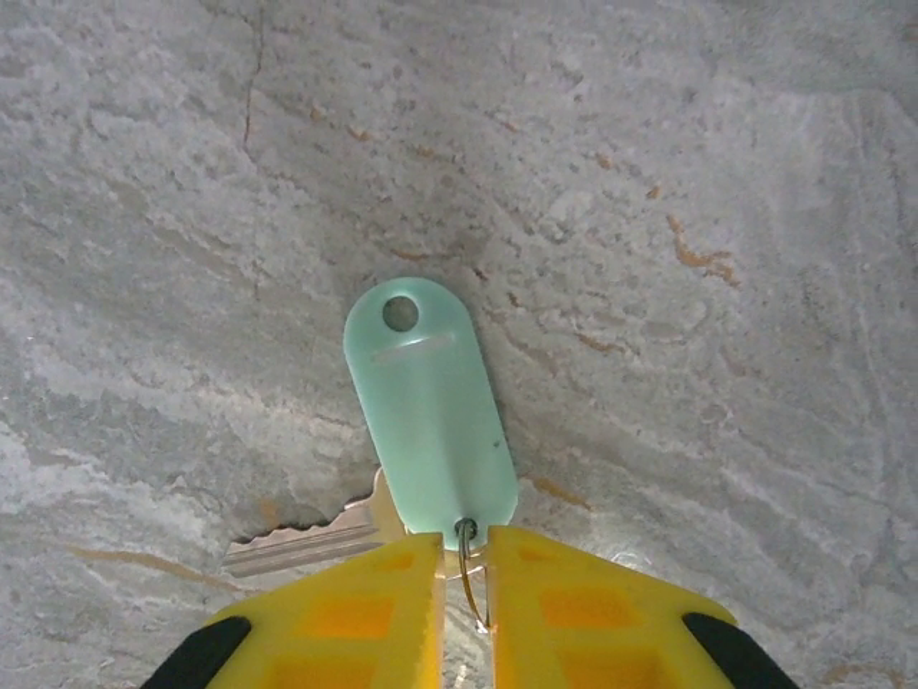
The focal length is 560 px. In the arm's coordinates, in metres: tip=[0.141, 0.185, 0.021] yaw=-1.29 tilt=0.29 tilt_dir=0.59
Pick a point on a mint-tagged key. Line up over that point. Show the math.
Mint-tagged key: pixel (426, 409)
Spot straight below the gripper: (470, 536)
Gap right in the picture ≈ -0.008 m
Gap up in the picture ≈ 0.024 m
Picture right, in the arm's axes = (cos(yaw), sin(yaw)) = (cos(-1.29), sin(-1.29)) = (0.277, -0.961)
Picture up, in the arm's axes = (-sin(yaw), cos(yaw)) = (0.961, 0.277)
Move = gap right * picture right + gap up * picture up = -0.008 * (0.277, -0.961) + 0.024 * (0.961, 0.277) = (0.021, 0.014) m
Target = tip + move = (0.141, 0.185) + (0.021, 0.014) = (0.162, 0.199) m
Distance to move = sqrt(0.021^2 + 0.014^2) = 0.025 m
Lined up before moving (within 0.02 m)? 0.025 >= 0.02, so no
